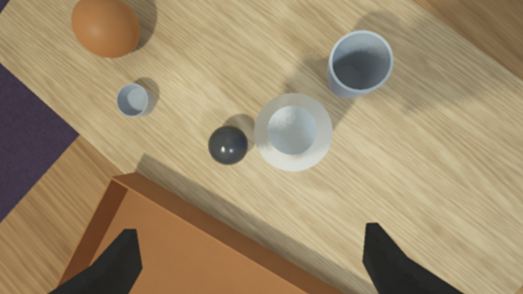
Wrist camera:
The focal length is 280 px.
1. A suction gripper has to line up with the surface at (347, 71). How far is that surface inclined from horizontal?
1°
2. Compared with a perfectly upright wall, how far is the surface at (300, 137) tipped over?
90°
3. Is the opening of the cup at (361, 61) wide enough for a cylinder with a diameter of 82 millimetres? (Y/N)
N
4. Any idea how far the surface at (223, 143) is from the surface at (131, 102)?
125 millimetres
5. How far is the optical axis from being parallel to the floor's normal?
7°
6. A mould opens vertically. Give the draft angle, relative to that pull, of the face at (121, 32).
27°
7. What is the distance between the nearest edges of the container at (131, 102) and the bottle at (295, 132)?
124 millimetres
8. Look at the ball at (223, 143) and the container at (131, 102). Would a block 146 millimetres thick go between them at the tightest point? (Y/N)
N
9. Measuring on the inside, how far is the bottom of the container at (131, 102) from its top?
14 millimetres
